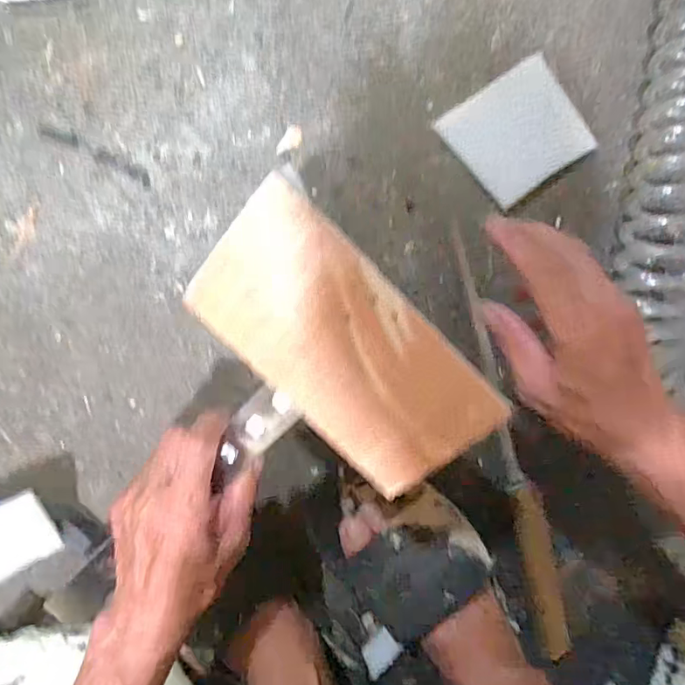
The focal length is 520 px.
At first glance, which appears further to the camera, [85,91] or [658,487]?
[85,91]

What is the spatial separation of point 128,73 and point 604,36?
427 mm

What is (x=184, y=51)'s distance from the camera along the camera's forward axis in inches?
18.10

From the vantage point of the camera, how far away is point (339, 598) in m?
0.488

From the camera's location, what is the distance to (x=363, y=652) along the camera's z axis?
0.482 meters

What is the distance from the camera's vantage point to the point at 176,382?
46.8 centimetres

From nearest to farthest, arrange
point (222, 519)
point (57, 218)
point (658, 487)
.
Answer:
1. point (658, 487)
2. point (222, 519)
3. point (57, 218)

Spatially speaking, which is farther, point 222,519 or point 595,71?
point 595,71

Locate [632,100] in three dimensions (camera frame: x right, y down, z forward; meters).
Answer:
(0.262, -0.220, 0.475)

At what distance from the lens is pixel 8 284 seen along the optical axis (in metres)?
0.457

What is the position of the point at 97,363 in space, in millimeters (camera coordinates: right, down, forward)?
(-216, 18, 461)

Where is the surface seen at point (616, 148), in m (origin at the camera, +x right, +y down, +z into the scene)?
(0.252, -0.178, 0.482)

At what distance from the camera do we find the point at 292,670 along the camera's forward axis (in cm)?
37.0

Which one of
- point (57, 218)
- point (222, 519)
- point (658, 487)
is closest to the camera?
point (658, 487)

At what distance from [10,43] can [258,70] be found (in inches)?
8.35

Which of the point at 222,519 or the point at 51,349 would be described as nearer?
the point at 222,519

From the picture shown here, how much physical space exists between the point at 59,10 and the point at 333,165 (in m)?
0.269

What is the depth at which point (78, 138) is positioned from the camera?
456mm

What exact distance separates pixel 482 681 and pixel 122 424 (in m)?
0.357

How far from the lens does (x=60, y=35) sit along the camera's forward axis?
454 millimetres

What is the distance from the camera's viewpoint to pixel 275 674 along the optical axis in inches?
14.60

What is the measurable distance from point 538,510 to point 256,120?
431 mm

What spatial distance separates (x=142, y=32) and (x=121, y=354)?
0.924 ft
